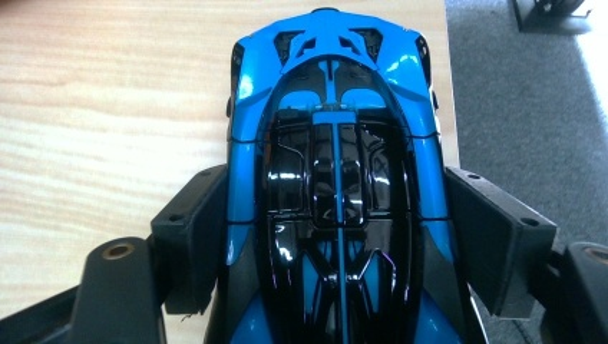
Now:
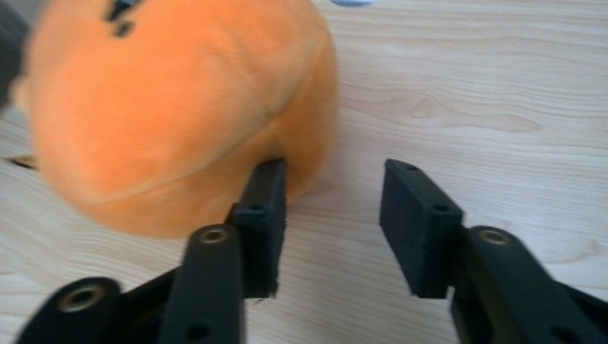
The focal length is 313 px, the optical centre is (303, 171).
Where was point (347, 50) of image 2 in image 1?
out of view
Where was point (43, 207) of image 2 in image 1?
out of view
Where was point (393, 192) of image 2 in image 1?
on the gripper
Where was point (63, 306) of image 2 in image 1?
on the gripper
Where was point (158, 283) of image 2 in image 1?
on the gripper
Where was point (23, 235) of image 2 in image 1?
out of view
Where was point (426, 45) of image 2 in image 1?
out of view
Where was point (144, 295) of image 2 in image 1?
on the gripper
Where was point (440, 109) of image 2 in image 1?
out of view
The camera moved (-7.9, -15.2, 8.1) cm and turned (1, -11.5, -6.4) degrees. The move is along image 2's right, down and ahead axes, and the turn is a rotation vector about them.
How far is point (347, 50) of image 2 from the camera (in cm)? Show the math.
Same point in image 1: out of view, so can't triangulate
Depth ≈ 20.5 cm
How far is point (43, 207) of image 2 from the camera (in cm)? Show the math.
Same point in image 1: out of view, so can't triangulate
Depth ≈ 18.9 cm
